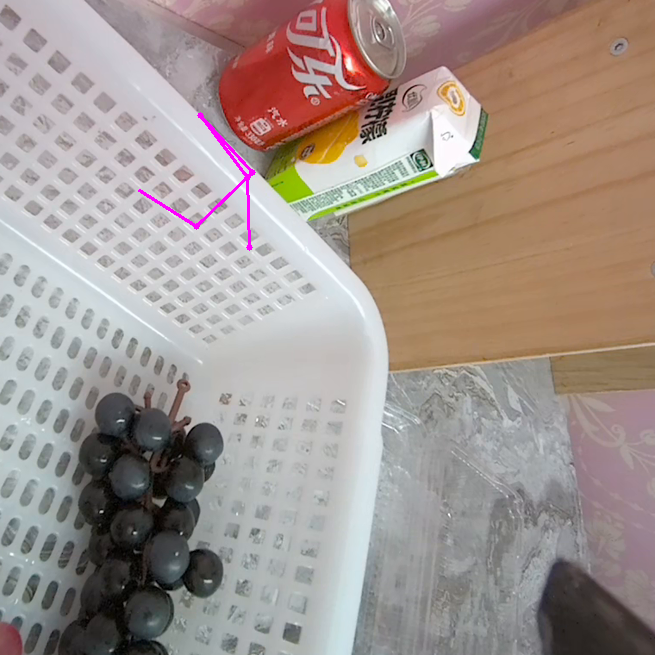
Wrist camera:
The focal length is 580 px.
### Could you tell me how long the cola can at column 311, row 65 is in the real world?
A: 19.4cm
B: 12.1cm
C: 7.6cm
B

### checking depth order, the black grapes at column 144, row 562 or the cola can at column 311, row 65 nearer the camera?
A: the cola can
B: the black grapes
B

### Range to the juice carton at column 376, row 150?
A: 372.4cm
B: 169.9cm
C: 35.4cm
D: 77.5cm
C

